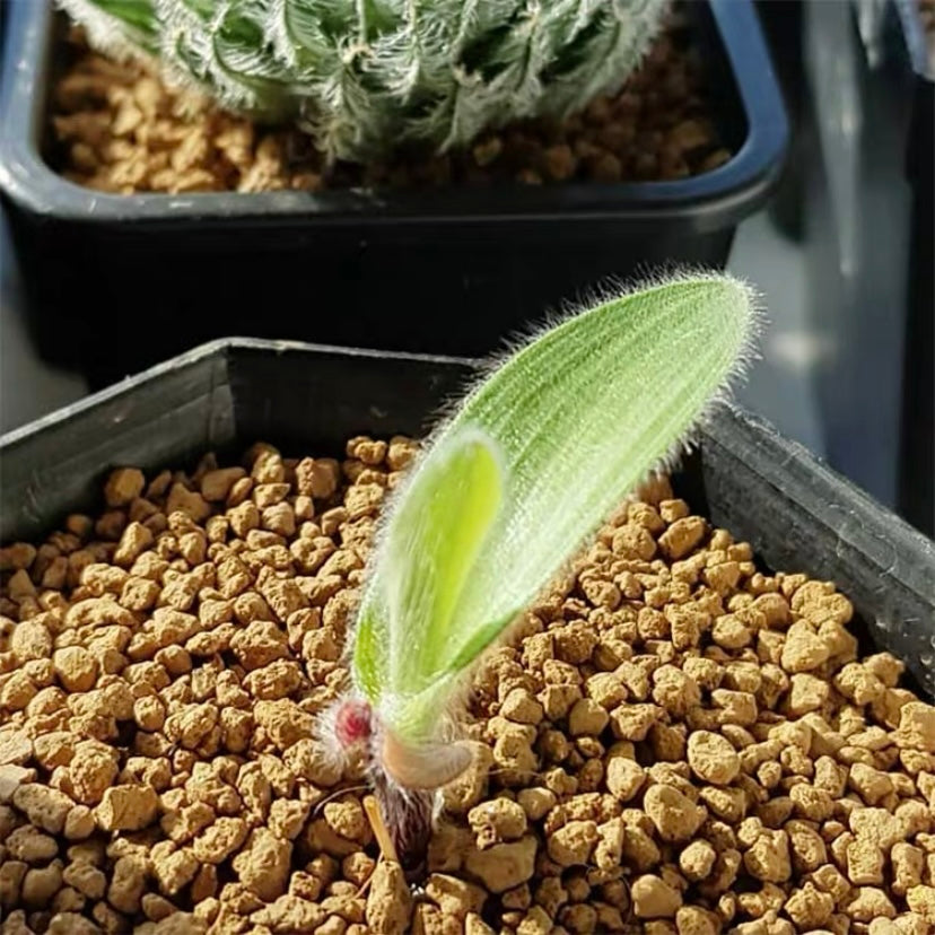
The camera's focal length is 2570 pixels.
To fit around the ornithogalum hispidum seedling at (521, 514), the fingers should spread 0.5 inches.
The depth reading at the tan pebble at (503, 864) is 8.3 inches.
